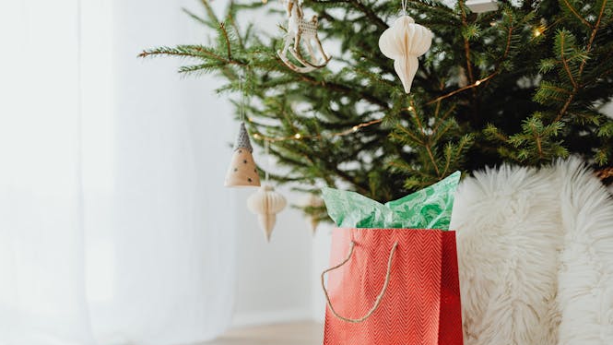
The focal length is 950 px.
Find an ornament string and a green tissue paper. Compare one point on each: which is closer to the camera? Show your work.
Ornament string: at (242, 98), depth ≈ 161.5 cm
Green tissue paper: at (394, 210), depth ≈ 140.5 cm
Depths: 140.5 < 161.5
Closer to the camera: green tissue paper
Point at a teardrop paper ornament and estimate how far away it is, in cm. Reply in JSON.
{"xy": [406, 47], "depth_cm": 130.5}
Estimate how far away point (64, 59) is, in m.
2.05
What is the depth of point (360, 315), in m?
1.38
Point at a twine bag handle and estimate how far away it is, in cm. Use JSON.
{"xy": [376, 300], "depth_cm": 136.1}
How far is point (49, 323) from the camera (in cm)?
203.2
